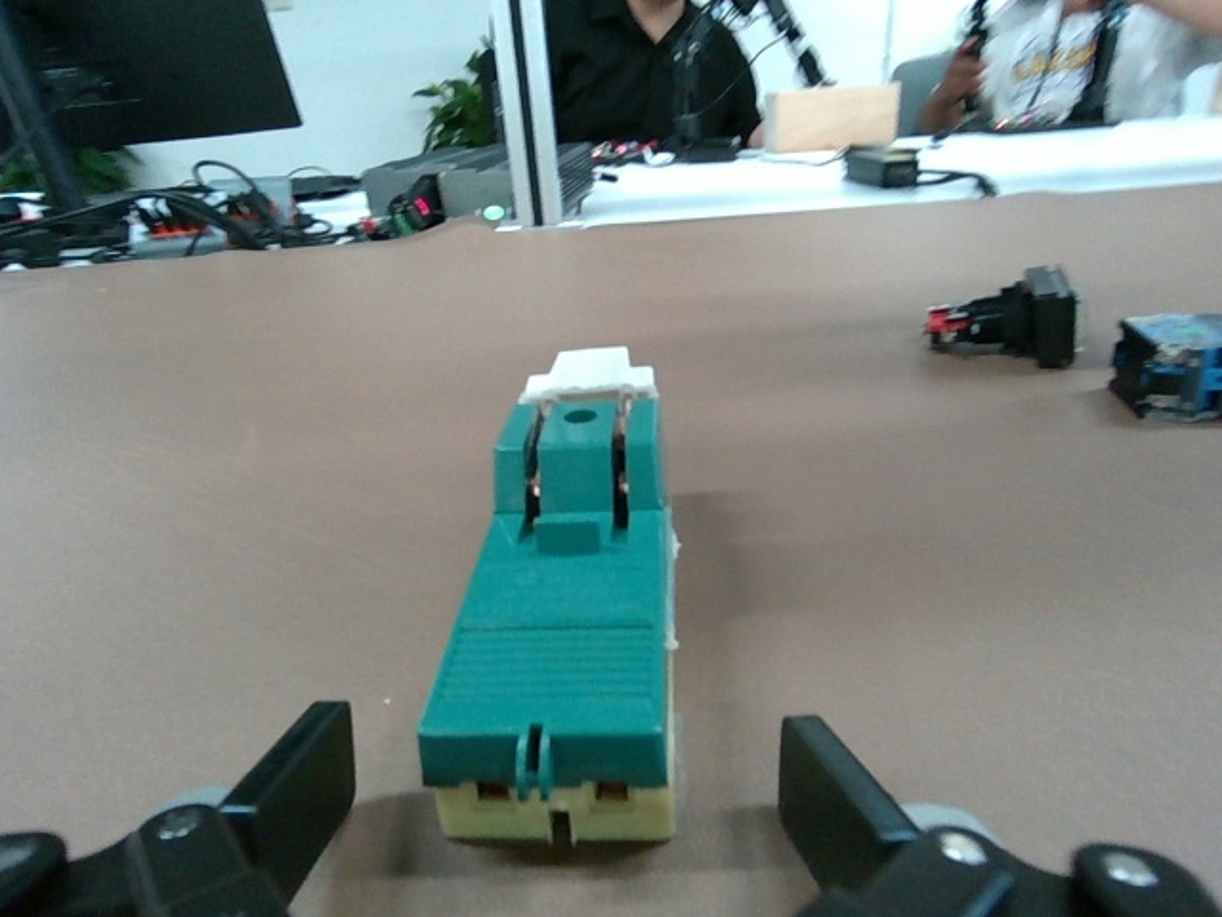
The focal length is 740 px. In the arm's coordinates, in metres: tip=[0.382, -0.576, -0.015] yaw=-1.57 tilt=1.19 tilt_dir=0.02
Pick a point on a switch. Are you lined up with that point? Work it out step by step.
Switch: at (558, 652)
Where the gripper would land if lowered vertically: (570, 746)
Error right in the image ≈ 0.002 m
Error up in the image ≈ -0.010 m (measured in the arm's xy plane; from this camera angle, the point appears above the landing spot)
Image right, in the arm's axes = (cos(yaw), sin(yaw)) = (cos(-1.57), sin(-1.57)) = (0.001, -1.000)
Image up, in the arm's axes = (-sin(yaw), cos(yaw)) = (1.000, 0.001)
Move = error right * image right + error up * image up = 0.002 * (0.001, -1.000) + (-0.010) * (1.000, 0.001) = (-0.010, -0.002) m
New position = tip + move = (0.382, -0.576) + (-0.010, -0.002) = (0.372, -0.578) m
Distance to move = sqrt((-0.010)^2 + (-0.002)^2) = 0.010 m
Lined up (within 0.02 m)? 0.010 < 0.02, so yes
